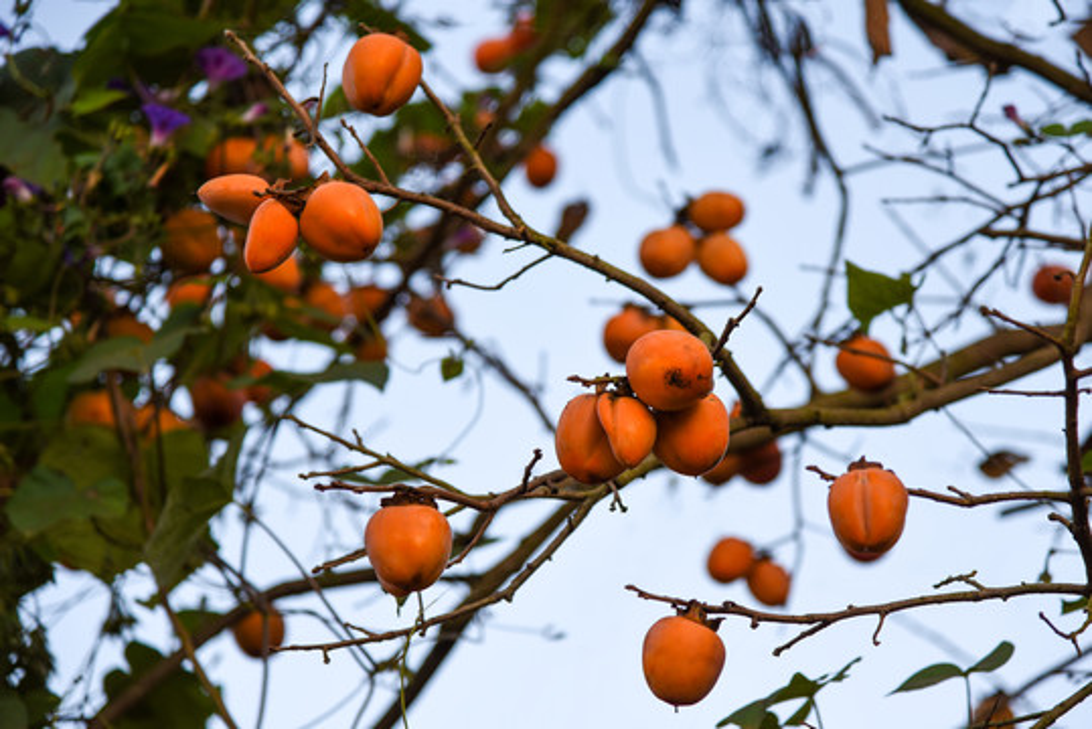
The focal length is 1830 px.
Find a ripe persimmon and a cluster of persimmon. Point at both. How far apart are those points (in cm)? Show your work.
Ripe persimmon: at (868, 509), depth ≈ 121.0 cm
Cluster of persimmon: at (647, 414), depth ≈ 112.9 cm
Difference in the image plane ≈ 16.4 cm
Depth difference = 121.0 − 112.9 = 8.1 cm
Straight-line distance = √(difference in the image plane² + depth difference²) = √(16.4² + 8.1²) = 18.3 cm
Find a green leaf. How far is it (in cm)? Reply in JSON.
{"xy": [183, 525], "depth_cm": 159.4}
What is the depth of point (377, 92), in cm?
124.2
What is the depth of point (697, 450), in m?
1.13
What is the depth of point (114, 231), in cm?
178.9
